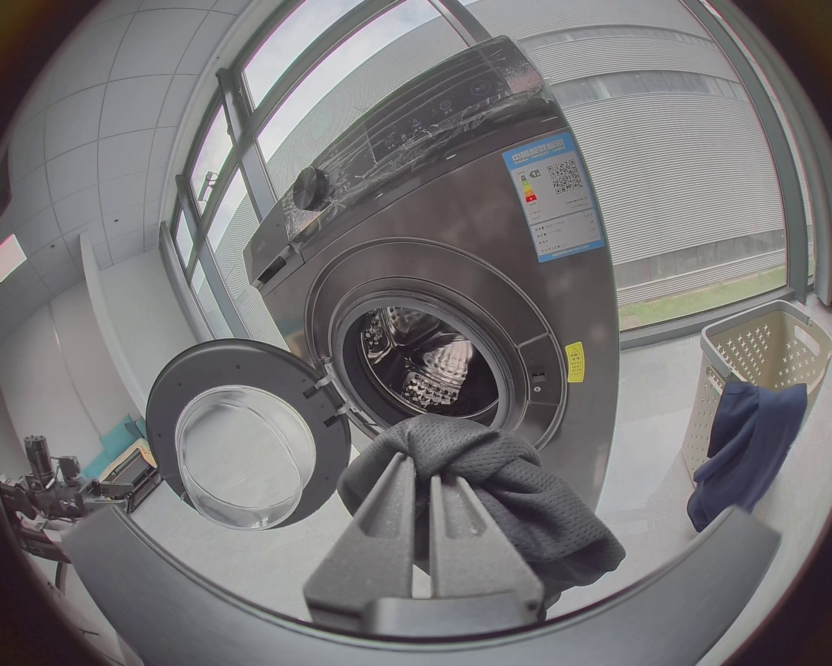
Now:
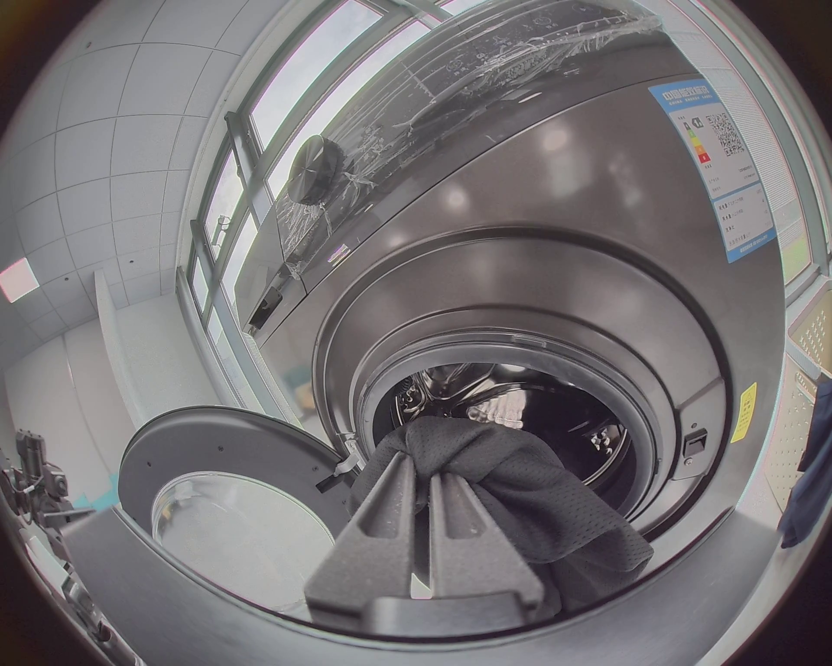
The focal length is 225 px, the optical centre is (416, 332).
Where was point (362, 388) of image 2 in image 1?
[336, 322]
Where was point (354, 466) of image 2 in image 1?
[329, 382]
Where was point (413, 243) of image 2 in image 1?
[369, 240]
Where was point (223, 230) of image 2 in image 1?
[210, 186]
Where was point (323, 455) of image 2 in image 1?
[309, 372]
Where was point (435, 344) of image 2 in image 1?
[376, 296]
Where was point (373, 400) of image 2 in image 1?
[343, 330]
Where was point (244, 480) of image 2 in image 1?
[253, 390]
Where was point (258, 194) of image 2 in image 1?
[248, 151]
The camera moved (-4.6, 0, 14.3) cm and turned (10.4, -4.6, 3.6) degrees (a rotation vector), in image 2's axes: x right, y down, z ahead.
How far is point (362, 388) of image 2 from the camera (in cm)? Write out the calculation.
In image 1: (336, 322)
Lens distortion: small
Without the rotation = (336, 322) rotated by (-10.4, 4.6, -3.6) degrees = (356, 367)
Disparity in y = 367 - 388 = -21 px
Pixels from centre = 367 - 332 = 35 px
Depth = (focal length * move down - pixels from centre * move ahead) / disparity = (225 * 0 - 35 * 14.3) / (-21) = (0 - 500.5) / (-21) = -500.5 / (-21) = 23.8 cm
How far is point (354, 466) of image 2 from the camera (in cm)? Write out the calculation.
In image 1: (329, 382)
Lens distortion: too large to triangulate
Depth by eye: about 29.6 cm
